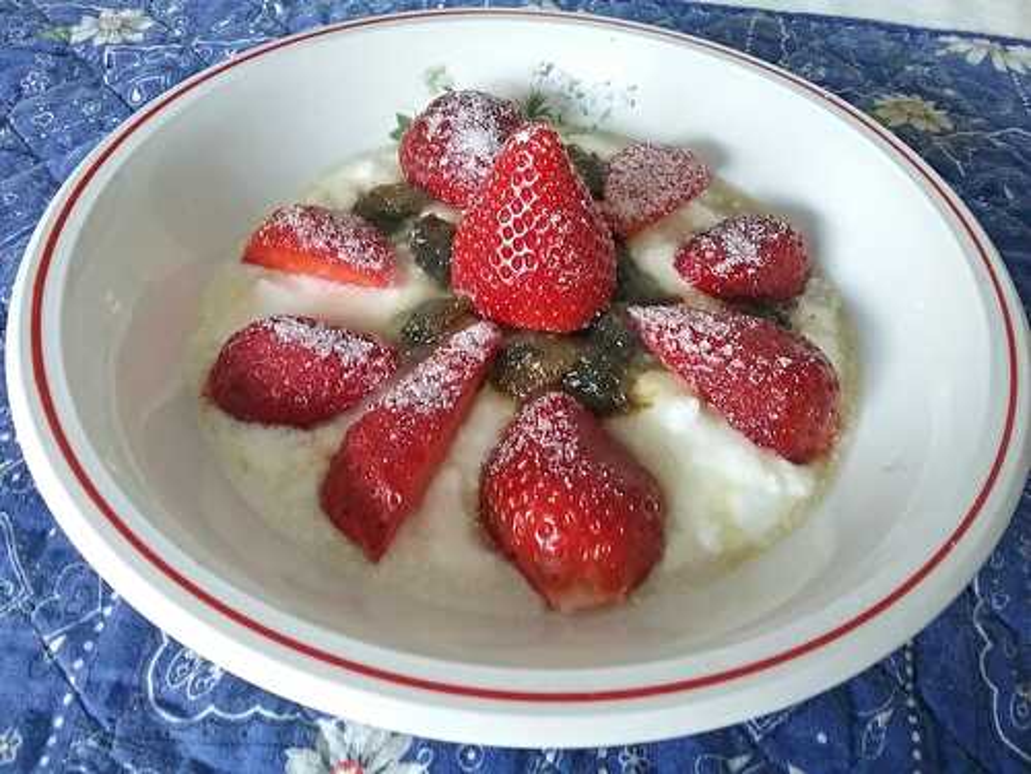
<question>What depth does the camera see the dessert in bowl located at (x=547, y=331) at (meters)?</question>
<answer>0.323 m</answer>
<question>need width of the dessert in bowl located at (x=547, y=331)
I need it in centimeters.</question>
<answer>12.9 cm</answer>
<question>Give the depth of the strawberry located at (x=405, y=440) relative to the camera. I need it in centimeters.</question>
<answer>29.3 cm</answer>
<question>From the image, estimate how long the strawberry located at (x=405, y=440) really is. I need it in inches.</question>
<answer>1.8 in</answer>
